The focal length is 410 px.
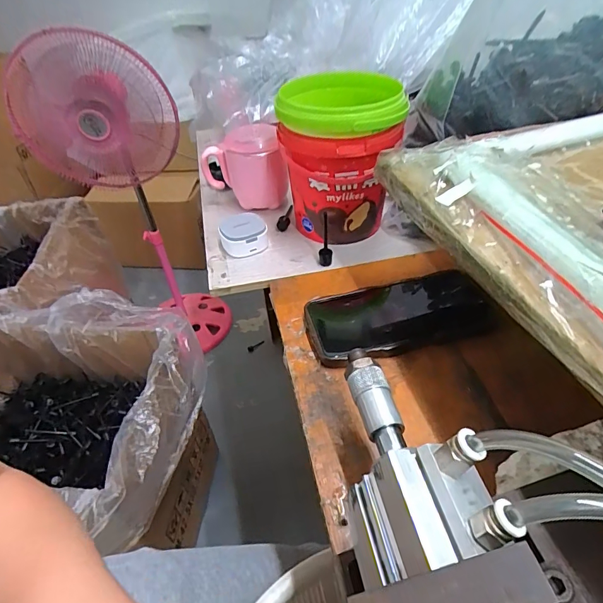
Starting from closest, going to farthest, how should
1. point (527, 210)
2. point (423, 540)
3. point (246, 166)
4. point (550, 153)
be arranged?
point (423, 540) → point (527, 210) → point (550, 153) → point (246, 166)

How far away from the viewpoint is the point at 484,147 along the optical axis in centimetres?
30.1

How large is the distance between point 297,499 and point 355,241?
782mm

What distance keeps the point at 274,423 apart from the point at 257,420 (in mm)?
52

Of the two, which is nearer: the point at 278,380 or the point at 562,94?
the point at 562,94

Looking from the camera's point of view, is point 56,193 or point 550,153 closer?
point 550,153

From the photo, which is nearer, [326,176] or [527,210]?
[527,210]

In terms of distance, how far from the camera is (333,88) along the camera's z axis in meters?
0.473

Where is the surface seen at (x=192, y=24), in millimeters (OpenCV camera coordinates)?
(-308, -781, 1173)

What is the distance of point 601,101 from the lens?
1.208 feet

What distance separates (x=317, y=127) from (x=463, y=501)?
0.340 metres

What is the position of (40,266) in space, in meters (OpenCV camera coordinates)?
(-0.620, -0.083, 0.971)

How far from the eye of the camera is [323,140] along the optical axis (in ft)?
1.319

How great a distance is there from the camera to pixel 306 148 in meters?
0.416

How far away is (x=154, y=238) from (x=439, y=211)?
3.419 ft

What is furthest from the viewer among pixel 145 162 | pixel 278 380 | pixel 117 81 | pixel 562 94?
pixel 278 380

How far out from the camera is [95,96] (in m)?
0.820

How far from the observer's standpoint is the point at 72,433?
0.791 meters

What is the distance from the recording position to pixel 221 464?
1080 millimetres

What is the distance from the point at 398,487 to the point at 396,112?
345mm

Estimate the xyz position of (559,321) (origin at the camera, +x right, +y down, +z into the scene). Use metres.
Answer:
(0.120, 0.010, 0.192)

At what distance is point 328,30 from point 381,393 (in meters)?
0.562

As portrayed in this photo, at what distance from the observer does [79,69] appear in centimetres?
90.9
